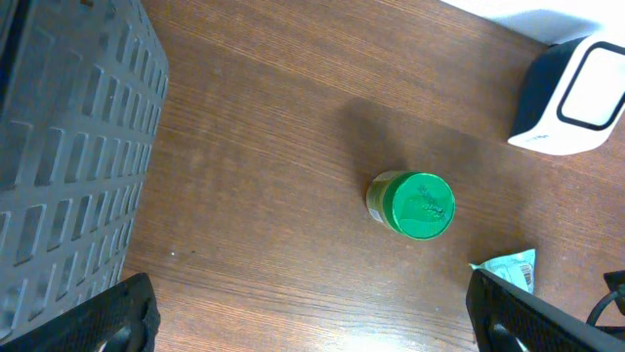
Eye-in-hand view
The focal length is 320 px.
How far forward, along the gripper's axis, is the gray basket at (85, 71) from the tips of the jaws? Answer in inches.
3.8 inches
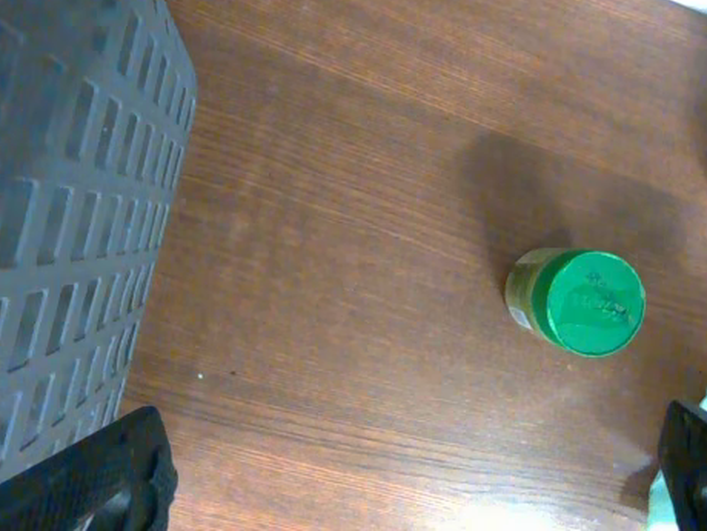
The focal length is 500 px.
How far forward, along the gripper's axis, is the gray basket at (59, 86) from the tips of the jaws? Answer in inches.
3.5 inches
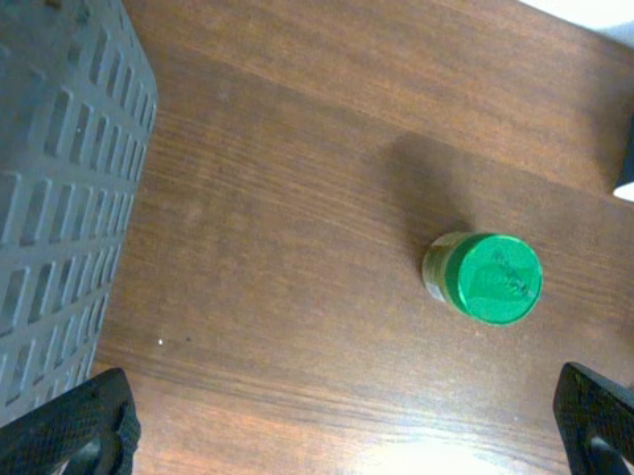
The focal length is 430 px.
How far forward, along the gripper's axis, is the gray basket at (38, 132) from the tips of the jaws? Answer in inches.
3.6 inches
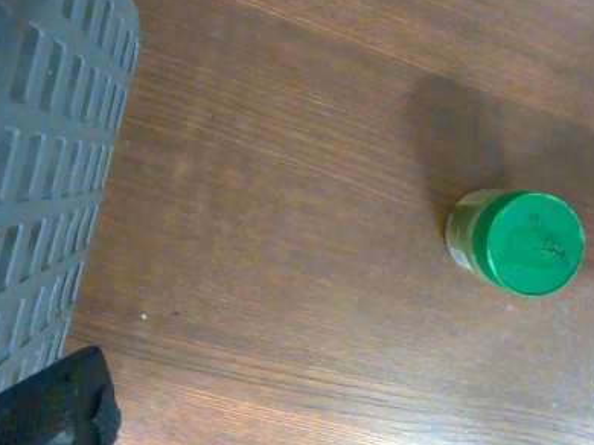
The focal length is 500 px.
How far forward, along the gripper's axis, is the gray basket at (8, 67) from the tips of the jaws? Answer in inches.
3.7 inches
